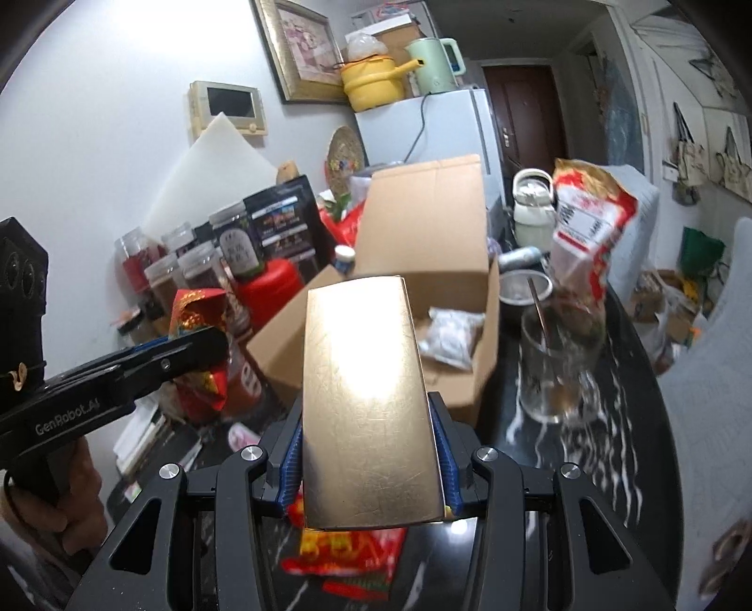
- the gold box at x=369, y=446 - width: 0.043 m
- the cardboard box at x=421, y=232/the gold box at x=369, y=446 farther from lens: the cardboard box
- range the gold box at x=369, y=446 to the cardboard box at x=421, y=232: 0.419 m
